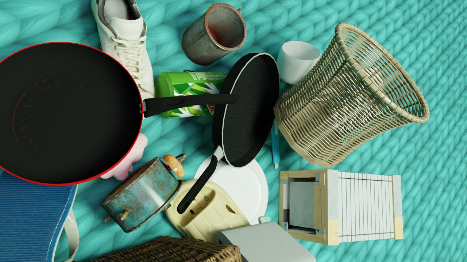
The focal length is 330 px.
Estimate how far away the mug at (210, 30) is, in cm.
65.7
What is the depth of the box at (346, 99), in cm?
82.0
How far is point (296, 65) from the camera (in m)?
0.74
